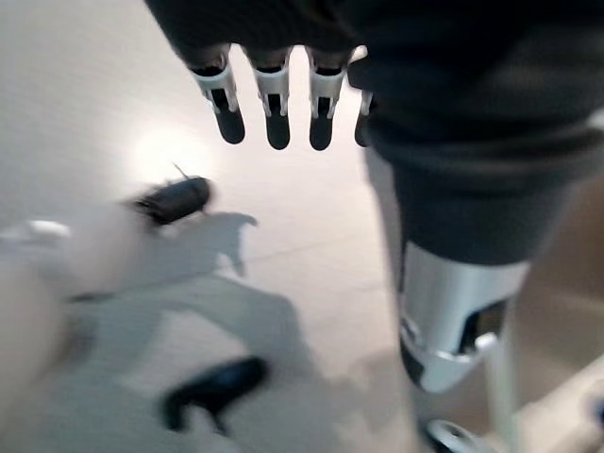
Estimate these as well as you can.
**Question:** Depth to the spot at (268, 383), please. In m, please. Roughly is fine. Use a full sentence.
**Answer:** Relative to the camera, the spot at (268, 383) sits at a depth of 0.60 m.

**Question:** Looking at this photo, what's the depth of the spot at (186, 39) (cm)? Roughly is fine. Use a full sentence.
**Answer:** The distance between the lens and the spot at (186, 39) is 7 cm.

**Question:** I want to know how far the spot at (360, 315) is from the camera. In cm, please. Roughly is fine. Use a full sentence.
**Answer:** Seen from the camera, the spot at (360, 315) lies at a depth of 64 cm.

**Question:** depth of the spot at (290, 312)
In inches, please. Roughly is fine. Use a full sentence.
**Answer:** Relative to the camera, the spot at (290, 312) sits at a depth of 24 in.

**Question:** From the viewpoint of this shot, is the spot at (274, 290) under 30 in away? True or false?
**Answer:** True.

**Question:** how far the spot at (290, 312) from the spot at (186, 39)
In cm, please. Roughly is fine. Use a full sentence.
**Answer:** The direct distance between the spot at (290, 312) and the spot at (186, 39) works out to 57 cm.

